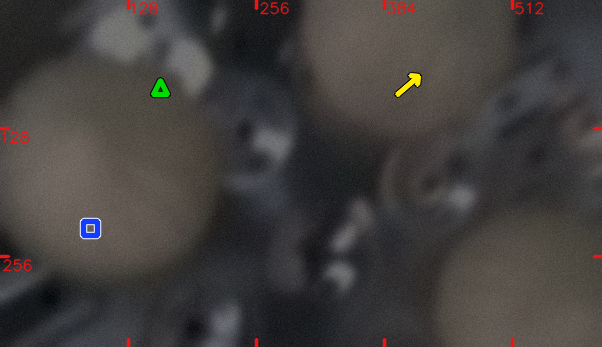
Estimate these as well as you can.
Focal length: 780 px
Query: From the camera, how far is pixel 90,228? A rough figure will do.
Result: Looks like 0.23 metres.
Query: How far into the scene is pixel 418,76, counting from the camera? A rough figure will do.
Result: That's 0.25 metres.
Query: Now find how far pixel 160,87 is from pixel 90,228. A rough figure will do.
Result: Approximately 0.05 metres.
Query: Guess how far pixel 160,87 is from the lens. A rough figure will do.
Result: About 0.24 metres from the camera.
